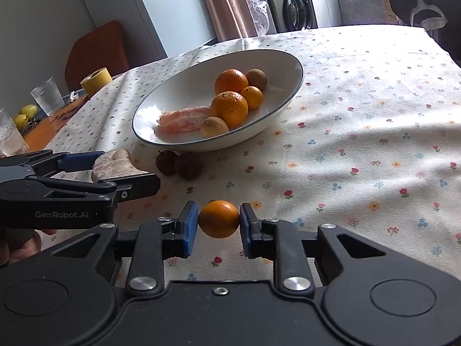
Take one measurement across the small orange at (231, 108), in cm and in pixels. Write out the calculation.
Real size: about 3.8 cm
Opposite edges: (215, 97), (244, 118)
Size in pixels = sqrt((244 - 215)^2 + (118 - 97)^2) = 36 px
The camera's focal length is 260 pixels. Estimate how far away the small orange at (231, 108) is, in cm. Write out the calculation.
Depth = focal length * real size / size in pixels = 260 * 3.8 / 36 = 27.4 cm
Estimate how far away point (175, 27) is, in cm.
108.7
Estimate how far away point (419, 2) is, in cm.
71.9
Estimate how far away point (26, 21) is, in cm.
98.8
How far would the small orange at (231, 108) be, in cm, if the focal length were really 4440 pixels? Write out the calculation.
Depth = focal length * real size / size in pixels = 4440 * 3.8 / 36 = 468.7 cm
